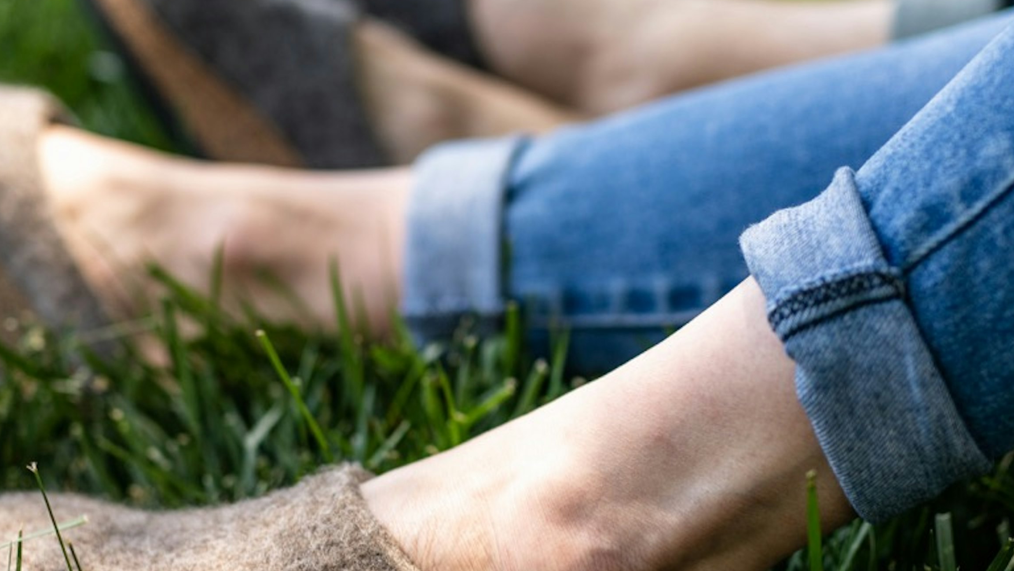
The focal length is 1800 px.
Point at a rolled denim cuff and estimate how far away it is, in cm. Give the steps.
Pixel: (858, 355)
Opposite edges: (797, 209), (922, 500)
Apparent span = √((922 - 797)² + (500 - 209)²) = 317 px
Physical span ≈ 9.7 cm
Distance = focal length × physical span / apparent span = 1800 × 9.7 / 317 = 55.1 cm
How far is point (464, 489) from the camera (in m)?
0.628
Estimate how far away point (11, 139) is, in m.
0.855
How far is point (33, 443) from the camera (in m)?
0.763
